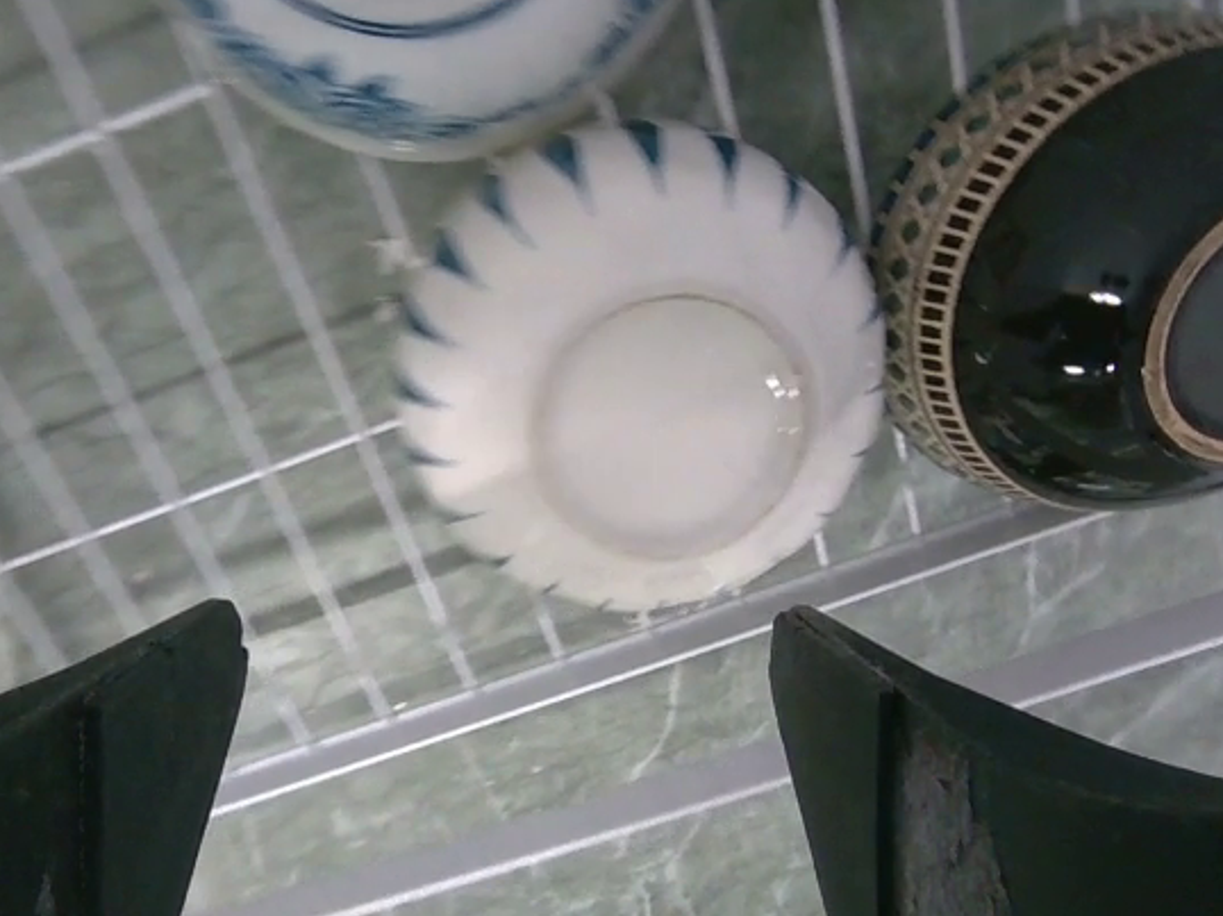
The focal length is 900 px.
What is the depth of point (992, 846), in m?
0.081
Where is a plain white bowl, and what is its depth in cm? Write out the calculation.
Position in the image: (642, 344)
Opposite edges: (641, 123), (641, 608)
Size in pixels = 608 − 123 = 485 px
Physical size ≈ 9.9 cm
Distance = focal length × physical size ÷ size in pixels = 900 × 9.9 ÷ 485 = 18.4 cm
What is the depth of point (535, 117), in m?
0.176
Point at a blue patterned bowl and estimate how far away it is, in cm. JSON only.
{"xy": [419, 67], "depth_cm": 15.6}
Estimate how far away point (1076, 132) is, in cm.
17.1
